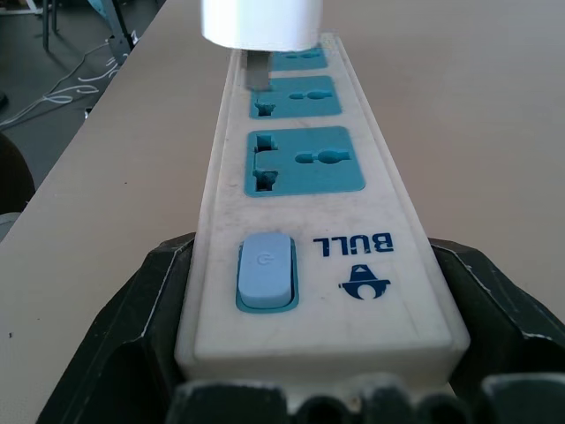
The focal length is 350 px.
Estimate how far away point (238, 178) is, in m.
0.10
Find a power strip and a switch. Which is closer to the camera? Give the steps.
Power strip: pixel (303, 171), depth ≈ 9.9 cm
Switch: pixel (266, 261), depth ≈ 7.4 cm
Depths: 7.4 < 9.9
Closer: switch
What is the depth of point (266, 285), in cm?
7.0
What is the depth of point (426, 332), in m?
0.07
